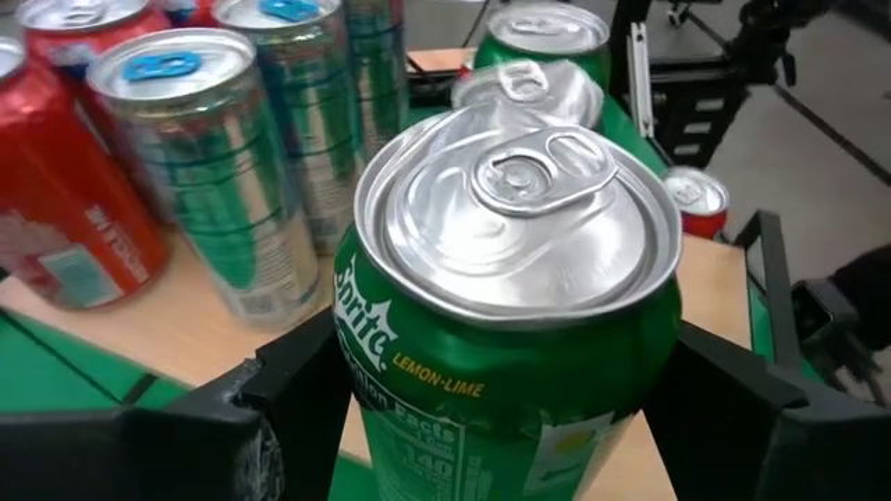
If I push the silver-topped can at (174, 81) from its left side, will it move toward the centre or away from the centre of the photo? Answer: toward the centre
A robot reported the green soda can at (508, 297) as the less distant object compared with the silver-topped can at (174, 81). Was that report accurate? Answer: yes
Drawing a vertical divider line midway between the green soda can at (508, 297) and the red can at (81, 241), which side of it is the green soda can at (508, 297) on, left or right? Answer: right
Would the silver-topped can at (174, 81) appear on the right or left if this photo were shown mirrored? Answer: right
If a tool sweeps the green soda can at (508, 297) leftward in the camera image, does the green soda can at (508, 297) get closer to the red can at (81, 241)? Answer: yes
If this photo were flipped upside down, would the red can at (81, 241) appear below the silver-topped can at (174, 81)? Answer: no
